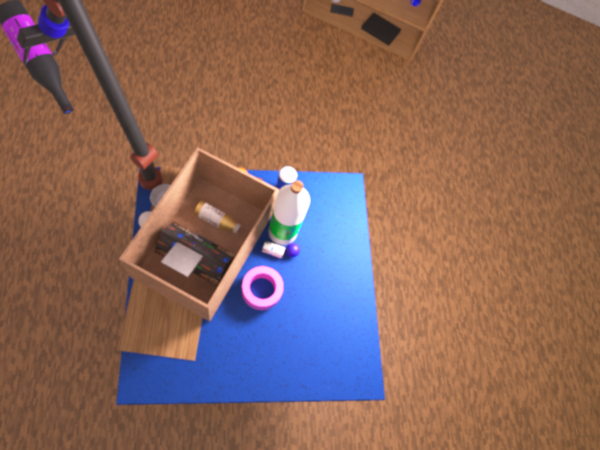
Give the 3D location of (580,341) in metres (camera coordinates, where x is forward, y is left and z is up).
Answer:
(2.401, -1.347, -0.561)

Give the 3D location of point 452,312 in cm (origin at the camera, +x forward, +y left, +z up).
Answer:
(235.8, -72.6, -41.7)

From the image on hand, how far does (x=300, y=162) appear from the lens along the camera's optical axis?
2544 millimetres

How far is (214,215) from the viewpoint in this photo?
1412 millimetres

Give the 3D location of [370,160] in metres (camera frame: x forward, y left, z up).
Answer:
(2.614, -0.372, 0.346)

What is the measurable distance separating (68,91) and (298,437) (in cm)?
205.9

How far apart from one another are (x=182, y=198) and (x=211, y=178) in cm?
10.9

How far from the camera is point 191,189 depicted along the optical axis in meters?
1.472

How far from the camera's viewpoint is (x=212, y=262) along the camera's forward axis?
1308 mm

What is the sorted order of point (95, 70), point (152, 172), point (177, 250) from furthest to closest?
point (152, 172), point (177, 250), point (95, 70)

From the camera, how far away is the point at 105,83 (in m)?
1.070

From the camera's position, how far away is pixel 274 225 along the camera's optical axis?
1370 mm

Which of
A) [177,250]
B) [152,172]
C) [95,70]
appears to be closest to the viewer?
[95,70]

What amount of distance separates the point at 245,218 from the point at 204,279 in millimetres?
227

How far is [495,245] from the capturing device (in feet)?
8.306

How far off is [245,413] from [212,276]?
974 mm

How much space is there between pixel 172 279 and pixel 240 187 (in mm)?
332

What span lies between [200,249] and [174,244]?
74 mm

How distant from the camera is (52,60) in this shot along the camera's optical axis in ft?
4.114

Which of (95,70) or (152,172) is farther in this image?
(152,172)

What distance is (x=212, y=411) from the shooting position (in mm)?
2026
